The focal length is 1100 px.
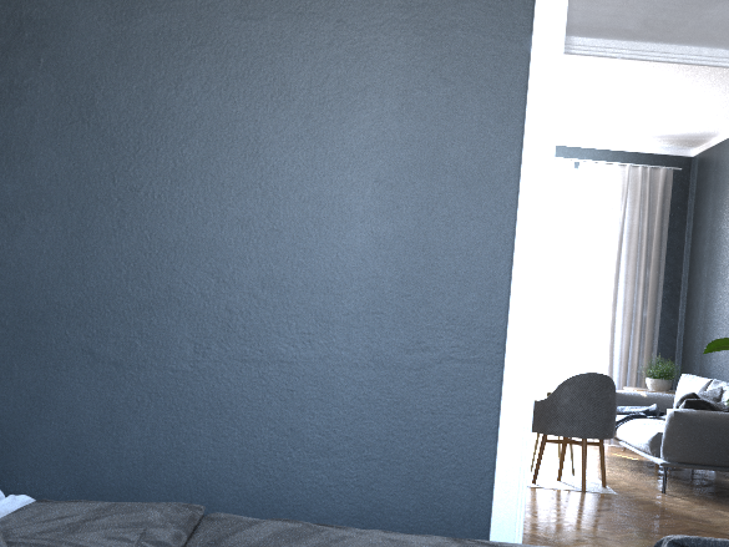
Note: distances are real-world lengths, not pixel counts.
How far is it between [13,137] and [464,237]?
1.45 meters

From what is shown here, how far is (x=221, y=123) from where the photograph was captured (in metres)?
3.49

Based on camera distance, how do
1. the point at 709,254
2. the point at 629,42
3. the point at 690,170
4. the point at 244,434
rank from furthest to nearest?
the point at 690,170 > the point at 709,254 > the point at 629,42 > the point at 244,434

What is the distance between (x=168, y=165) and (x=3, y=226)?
1.82 ft

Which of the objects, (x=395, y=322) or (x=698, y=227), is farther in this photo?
(x=698, y=227)

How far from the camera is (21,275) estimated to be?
11.4ft

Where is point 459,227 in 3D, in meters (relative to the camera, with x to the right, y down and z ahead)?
(0.30, -0.14, 3.46)

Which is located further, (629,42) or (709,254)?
(709,254)

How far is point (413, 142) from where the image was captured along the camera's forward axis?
3.47m

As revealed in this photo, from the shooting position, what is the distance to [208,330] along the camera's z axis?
11.4ft

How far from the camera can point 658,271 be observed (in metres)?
10.9

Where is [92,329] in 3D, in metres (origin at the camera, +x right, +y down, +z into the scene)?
(-0.85, 0.18, 3.47)

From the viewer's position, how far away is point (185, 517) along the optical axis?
2288 millimetres

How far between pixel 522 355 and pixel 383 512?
0.65 meters

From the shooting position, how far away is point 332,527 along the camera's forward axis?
237 centimetres

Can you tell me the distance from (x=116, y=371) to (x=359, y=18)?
135cm

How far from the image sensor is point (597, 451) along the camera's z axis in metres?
10.1

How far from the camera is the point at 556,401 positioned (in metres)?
7.47

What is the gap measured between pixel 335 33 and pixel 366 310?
2.88ft

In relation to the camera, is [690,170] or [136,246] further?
[690,170]

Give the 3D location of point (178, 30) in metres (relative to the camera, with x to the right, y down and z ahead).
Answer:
(-0.58, -0.76, 3.50)

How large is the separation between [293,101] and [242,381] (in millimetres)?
893

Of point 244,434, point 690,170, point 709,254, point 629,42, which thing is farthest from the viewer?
point 690,170
